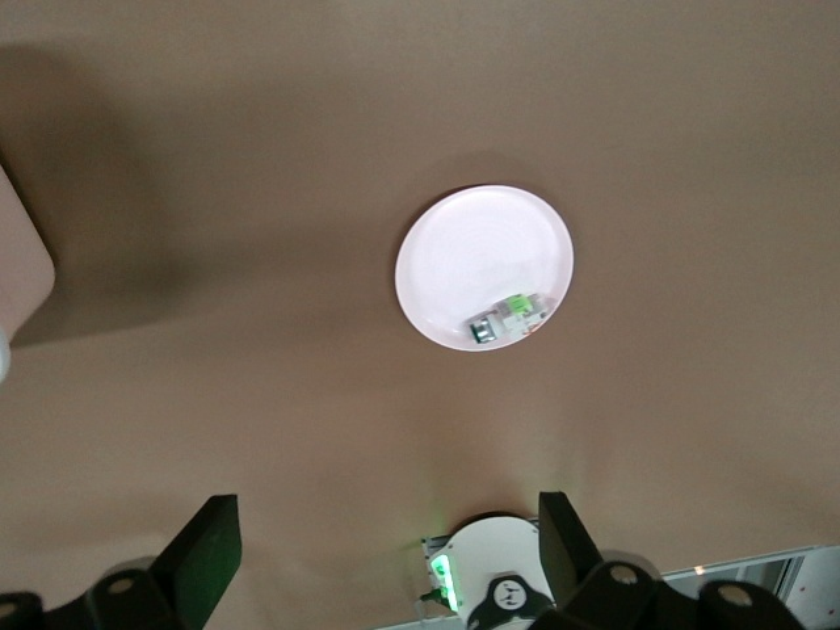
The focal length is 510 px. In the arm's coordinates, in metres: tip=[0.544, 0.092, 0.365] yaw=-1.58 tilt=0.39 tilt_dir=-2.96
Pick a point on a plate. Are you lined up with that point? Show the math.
Plate: at (491, 243)
Spot straight below the gripper: (375, 196)
Offset right in the image ~ 0.115 m
Offset up in the image ~ -0.052 m
Image right, in the arm's axes = (cos(yaw), sin(yaw)) = (cos(-1.58), sin(-1.58)) = (-0.009, -1.000)
Image up, in the arm's axes = (-sin(yaw), cos(yaw)) = (1.000, -0.009)
Move = offset right * image right + offset up * image up = 0.115 * (-0.009, -1.000) + (-0.052) * (1.000, -0.009) = (-0.053, -0.115) m
Target = tip + move = (0.544, 0.092) + (-0.053, -0.115) = (0.491, -0.023) m
Distance to move = sqrt((-0.053)**2 + (-0.115)**2) = 0.127 m
Lined up (within 0.02 m)? 0.127 >= 0.02, so no
